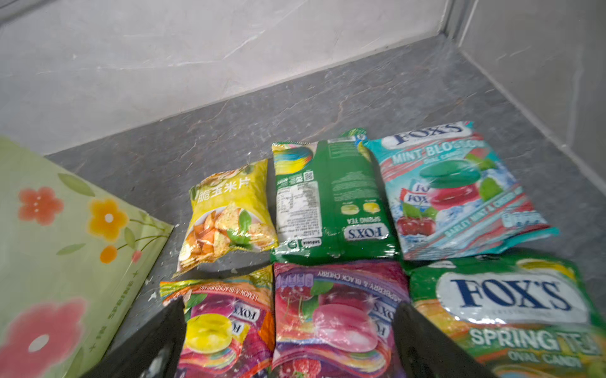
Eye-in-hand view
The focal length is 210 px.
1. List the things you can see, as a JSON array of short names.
["yellow snack packet", "green candy packet seen from the back", "light blue mint candy packet", "orange and red candy packet", "purple candy packet", "green spring tea candy packet", "flower-patterned item", "black gripper fingers"]
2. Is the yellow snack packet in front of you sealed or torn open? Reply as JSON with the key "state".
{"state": "sealed"}
3. the spot at pixel (185, 117) further than 60 cm from cam
Answer yes or no.
no
4. In three-dimensional space, how far apart are the snacks at (327, 229) and the spot at pixel (182, 59) (centimetres)? A rough figure will do.
42
5. Camera-to-spot at pixel (39, 320) range (centimetres)? A rough figure will do.
17
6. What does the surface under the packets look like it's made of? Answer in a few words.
Grey marble or stone-look tile
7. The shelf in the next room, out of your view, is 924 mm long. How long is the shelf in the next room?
The shelf in the next room is 924 mm long.
